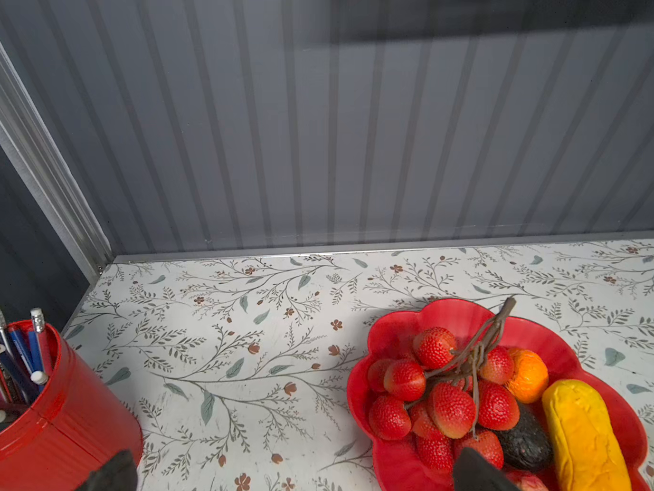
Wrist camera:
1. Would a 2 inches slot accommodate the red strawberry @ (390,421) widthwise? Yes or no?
yes
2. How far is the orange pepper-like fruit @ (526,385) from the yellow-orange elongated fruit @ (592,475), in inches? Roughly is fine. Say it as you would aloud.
three inches
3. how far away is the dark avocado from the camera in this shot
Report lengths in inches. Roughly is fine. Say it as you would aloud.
eleven inches
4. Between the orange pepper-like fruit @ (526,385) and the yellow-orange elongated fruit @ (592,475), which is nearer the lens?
the yellow-orange elongated fruit
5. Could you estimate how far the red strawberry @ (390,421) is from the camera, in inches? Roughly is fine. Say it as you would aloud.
eleven inches
